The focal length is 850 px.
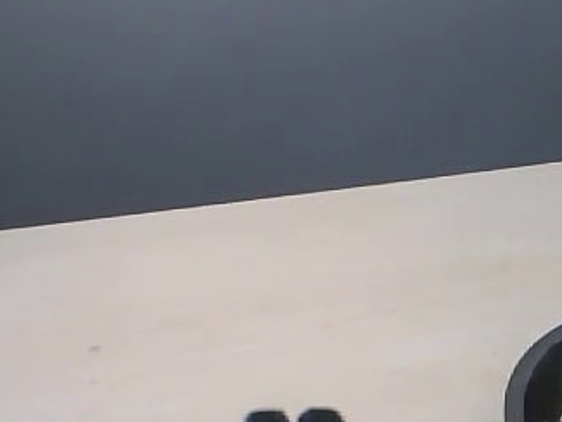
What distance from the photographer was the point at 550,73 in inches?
42.23

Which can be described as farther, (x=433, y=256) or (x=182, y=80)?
(x=182, y=80)

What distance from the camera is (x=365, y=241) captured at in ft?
2.09

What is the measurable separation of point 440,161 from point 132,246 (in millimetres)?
552

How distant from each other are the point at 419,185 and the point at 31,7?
47.7 centimetres

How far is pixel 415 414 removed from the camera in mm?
445

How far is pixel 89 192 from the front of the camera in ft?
3.37

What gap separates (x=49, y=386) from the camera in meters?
0.48

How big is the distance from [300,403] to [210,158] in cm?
61.0

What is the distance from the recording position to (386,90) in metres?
1.04

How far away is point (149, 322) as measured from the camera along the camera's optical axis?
54.5cm

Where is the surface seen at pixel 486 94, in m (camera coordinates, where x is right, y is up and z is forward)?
(0.256, 0.145, 1.067)

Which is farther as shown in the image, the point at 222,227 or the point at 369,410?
the point at 222,227

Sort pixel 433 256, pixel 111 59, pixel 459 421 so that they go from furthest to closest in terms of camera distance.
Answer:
pixel 111 59, pixel 433 256, pixel 459 421

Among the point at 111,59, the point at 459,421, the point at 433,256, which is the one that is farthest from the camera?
the point at 111,59

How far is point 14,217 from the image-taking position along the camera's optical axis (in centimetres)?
102.1

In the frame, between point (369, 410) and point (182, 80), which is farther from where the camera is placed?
point (182, 80)

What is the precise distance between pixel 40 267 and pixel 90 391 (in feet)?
0.57

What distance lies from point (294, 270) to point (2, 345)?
0.658ft

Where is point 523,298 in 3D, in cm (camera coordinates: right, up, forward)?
(15.6, -5.7, 54.9)

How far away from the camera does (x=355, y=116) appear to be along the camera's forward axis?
104.8 cm

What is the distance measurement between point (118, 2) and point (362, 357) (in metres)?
0.59

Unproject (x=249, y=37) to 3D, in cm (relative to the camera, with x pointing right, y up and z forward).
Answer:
(-3.6, 19.9, 98.6)
